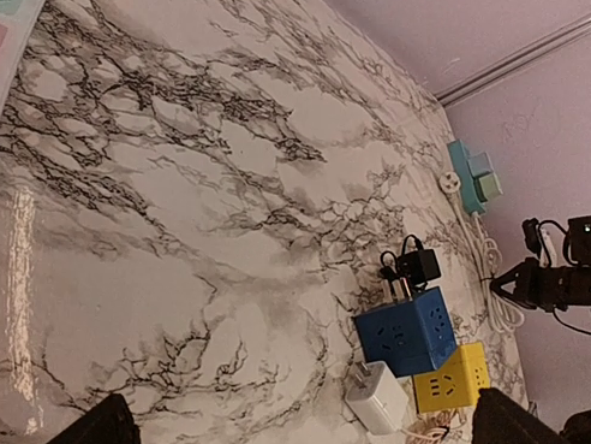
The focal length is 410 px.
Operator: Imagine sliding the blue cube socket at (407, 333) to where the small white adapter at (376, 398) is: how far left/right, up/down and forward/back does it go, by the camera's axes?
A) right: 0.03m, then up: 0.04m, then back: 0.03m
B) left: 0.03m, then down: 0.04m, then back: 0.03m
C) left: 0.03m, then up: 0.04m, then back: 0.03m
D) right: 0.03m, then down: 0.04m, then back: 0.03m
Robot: B
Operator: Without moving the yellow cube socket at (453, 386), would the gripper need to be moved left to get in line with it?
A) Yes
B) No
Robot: B
